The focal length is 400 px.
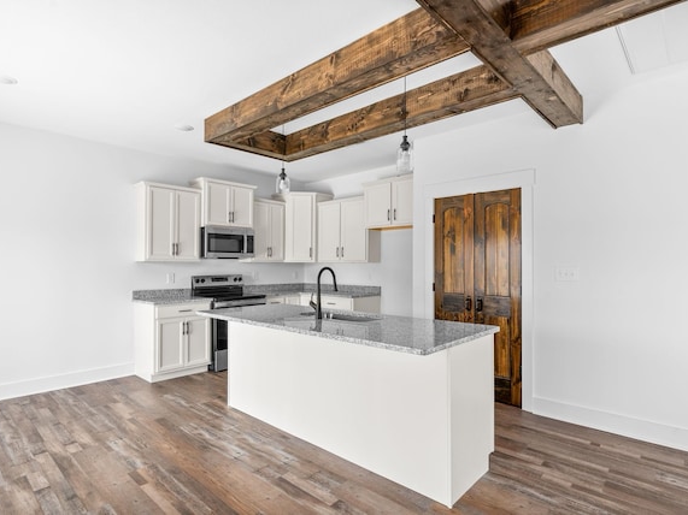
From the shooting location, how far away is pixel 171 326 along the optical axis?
14.8 ft

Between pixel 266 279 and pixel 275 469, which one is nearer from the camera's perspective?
pixel 275 469

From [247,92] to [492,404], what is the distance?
2857 millimetres

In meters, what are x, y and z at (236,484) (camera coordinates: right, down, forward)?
(-0.62, 1.32, 2.37)

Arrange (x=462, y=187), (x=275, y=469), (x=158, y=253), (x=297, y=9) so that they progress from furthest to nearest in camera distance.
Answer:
1. (x=158, y=253)
2. (x=462, y=187)
3. (x=275, y=469)
4. (x=297, y=9)

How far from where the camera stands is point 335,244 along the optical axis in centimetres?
577

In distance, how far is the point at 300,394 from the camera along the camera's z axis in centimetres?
292

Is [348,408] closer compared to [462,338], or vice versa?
[462,338]

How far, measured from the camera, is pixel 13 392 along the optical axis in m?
3.94

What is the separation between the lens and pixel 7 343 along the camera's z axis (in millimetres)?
3952

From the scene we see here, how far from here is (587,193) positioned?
10.6 ft

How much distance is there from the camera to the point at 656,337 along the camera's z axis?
9.59ft

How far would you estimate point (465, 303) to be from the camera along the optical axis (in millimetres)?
3890

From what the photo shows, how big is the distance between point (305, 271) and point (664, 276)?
4.83 m

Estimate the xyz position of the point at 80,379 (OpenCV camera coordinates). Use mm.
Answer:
(-2812, 1304, 4348)

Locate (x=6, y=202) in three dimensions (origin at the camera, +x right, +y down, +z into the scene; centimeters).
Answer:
(-326, -53, 395)

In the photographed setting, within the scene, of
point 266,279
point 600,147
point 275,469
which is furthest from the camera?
point 266,279

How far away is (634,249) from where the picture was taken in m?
3.01

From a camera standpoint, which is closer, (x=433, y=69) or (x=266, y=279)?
(x=433, y=69)

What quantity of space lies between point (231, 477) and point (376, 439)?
2.95 feet

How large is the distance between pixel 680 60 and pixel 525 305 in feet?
6.66

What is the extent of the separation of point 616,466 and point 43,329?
5085 millimetres

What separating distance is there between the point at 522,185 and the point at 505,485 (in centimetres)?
240
